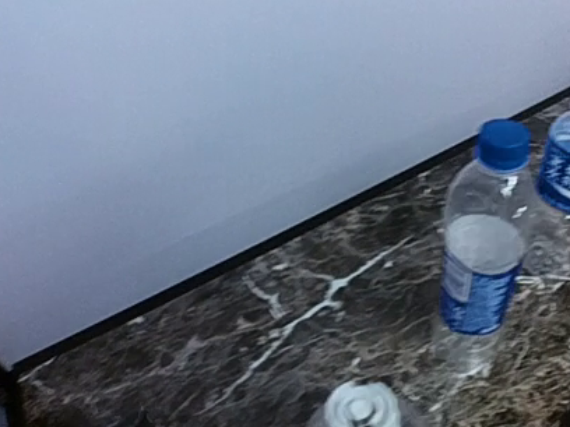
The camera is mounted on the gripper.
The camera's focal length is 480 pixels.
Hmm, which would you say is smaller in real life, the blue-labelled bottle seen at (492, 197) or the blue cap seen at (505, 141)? The blue cap
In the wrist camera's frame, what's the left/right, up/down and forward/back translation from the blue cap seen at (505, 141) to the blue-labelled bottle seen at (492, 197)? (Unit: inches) Left by 0.1 inches, down by 1.3 inches and forward by 0.7 inches
